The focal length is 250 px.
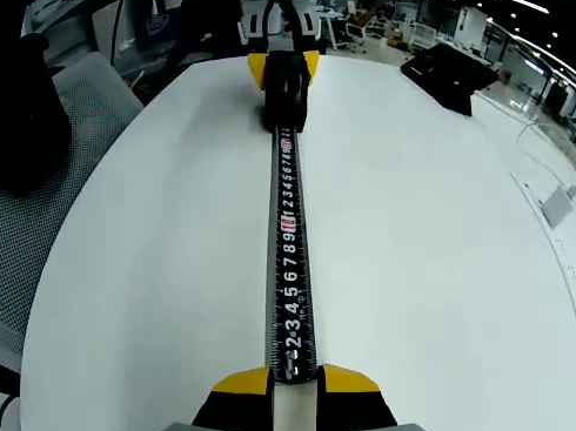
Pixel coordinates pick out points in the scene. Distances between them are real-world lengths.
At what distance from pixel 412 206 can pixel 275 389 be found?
181 millimetres

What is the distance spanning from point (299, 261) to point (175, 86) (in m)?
0.46

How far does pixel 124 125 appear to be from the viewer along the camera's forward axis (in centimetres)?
33.8

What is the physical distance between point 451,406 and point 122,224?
28.9cm

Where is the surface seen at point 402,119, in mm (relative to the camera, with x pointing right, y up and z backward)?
(162, 144, -314)

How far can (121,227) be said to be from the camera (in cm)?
18.4

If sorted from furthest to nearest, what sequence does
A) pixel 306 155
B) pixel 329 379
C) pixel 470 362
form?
pixel 306 155 → pixel 470 362 → pixel 329 379

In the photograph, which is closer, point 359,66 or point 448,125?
point 448,125

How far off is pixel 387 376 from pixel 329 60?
0.62 metres

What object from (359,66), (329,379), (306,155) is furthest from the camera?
(359,66)

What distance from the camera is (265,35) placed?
24.8 centimetres

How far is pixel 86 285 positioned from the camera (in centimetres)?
14.6

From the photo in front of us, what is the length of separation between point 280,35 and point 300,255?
1.22 meters

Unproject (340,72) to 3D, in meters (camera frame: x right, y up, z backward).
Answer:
(0.103, 0.298, -0.444)

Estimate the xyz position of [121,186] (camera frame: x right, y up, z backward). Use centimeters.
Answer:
(-17.5, 3.6, -22.0)

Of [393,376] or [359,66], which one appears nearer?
[393,376]

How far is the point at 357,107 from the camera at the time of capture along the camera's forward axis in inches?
12.84

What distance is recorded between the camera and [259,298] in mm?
148

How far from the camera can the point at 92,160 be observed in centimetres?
28.8

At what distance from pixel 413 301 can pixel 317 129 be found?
210 mm

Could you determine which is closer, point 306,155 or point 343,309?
point 343,309

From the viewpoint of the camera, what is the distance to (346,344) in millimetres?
129

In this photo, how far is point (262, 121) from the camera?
0.29 metres
